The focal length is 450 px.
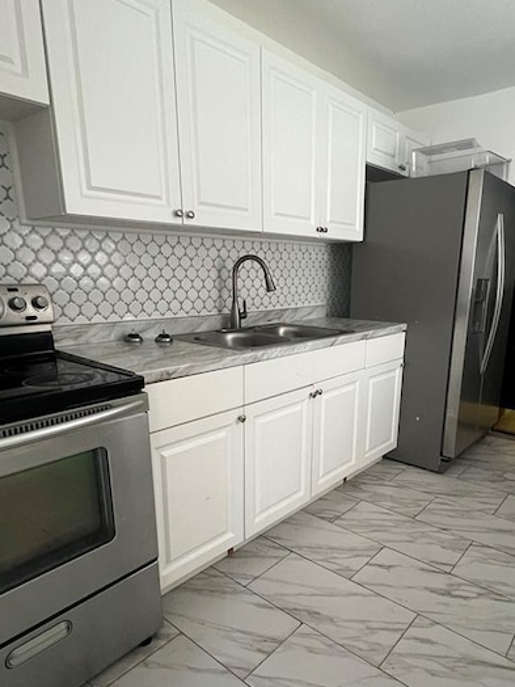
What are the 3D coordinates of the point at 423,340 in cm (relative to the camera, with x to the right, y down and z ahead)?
(104, 0, 270)

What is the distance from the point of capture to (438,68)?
2.84 m

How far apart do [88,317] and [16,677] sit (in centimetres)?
127

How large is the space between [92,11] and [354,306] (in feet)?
6.66

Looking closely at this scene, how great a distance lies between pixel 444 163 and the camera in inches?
124

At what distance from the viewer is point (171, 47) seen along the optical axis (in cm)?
179

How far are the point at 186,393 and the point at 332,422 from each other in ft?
3.25

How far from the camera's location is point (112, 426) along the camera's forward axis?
1.29 meters

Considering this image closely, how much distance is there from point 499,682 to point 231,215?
200 cm

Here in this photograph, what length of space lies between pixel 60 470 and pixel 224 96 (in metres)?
1.60

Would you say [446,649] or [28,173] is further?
[28,173]

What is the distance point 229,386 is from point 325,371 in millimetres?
647

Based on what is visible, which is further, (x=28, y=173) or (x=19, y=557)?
(x=28, y=173)

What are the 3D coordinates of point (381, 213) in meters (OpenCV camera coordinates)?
(0.79, -0.79, 2.83)

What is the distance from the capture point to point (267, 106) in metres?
2.17

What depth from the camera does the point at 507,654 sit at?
4.41 ft

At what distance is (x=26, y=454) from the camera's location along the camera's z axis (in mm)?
1118

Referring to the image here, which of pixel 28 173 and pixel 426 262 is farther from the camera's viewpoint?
pixel 426 262

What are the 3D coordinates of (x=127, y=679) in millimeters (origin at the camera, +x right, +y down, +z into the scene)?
(-402, 1059, 1341)

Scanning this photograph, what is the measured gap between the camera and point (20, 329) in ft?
5.18

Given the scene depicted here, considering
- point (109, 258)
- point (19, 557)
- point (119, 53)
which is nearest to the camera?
point (19, 557)

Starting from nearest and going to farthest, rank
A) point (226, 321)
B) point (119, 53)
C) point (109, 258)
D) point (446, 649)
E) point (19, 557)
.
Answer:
point (19, 557) < point (446, 649) < point (119, 53) < point (109, 258) < point (226, 321)

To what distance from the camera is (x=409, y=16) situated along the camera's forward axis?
2.29m
